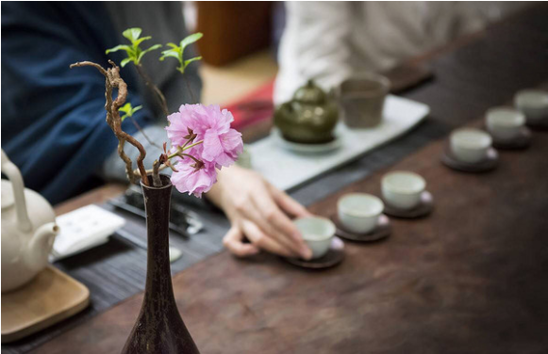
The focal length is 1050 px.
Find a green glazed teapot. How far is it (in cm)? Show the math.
Position in the image: (307, 116)
Opposite edges: (280, 131), (336, 100)
Size in pixels = sqrt((336 - 280)**2 + (131 - 100)**2) = 64 px
True size ~ 10.4 cm
Distance = focal length * true size / size in pixels = 1050 * 10.4 / 64 = 170.6 cm
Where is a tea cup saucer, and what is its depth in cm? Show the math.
Position in the image: (323, 260)
Opposite edges: (284, 260), (343, 250)
Size in pixels = sqrt((343 - 284)**2 + (260 - 250)**2) = 60 px
True size ~ 8.3 cm
Distance = focal length * true size / size in pixels = 1050 * 8.3 / 60 = 145.2 cm
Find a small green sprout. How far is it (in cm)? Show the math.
Position in the image: (133, 47)
Opposite edges: (107, 53), (149, 36)
Size in pixels = sqrt((149 - 107)**2 + (53 - 36)**2) = 45 px
True size ~ 5.0 cm
Distance = focal length * true size / size in pixels = 1050 * 5.0 / 45 = 116.7 cm
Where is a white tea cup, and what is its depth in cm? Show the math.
Position in the image: (359, 212)
Opposite edges: (338, 212), (382, 211)
Size in pixels = sqrt((382 - 338)**2 + (212 - 211)**2) = 44 px
True size ~ 6.4 cm
Distance = focal length * true size / size in pixels = 1050 * 6.4 / 44 = 152.7 cm
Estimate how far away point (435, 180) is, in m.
1.661
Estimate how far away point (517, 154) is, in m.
1.735
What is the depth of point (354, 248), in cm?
148.3
